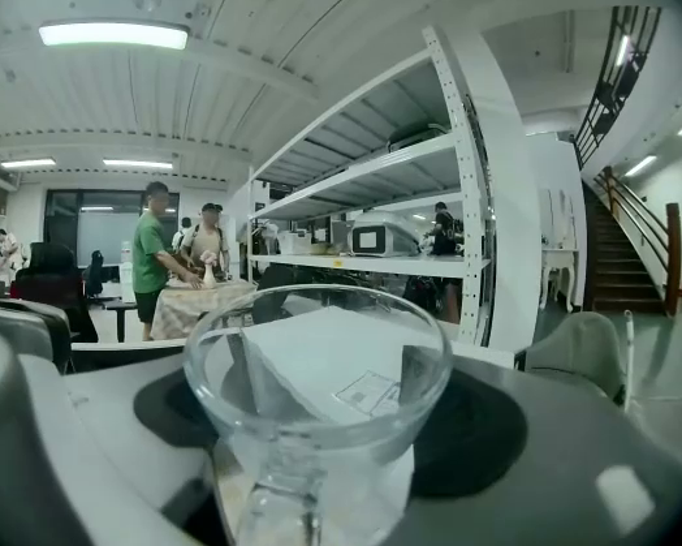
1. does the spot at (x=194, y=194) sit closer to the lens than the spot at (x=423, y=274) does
No.
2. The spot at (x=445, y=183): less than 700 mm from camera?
No.
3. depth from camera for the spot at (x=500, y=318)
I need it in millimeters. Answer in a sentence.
The spot at (x=500, y=318) sits about 820 mm away.
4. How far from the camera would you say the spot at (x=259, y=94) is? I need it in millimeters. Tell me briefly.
Approximately 1604 mm.
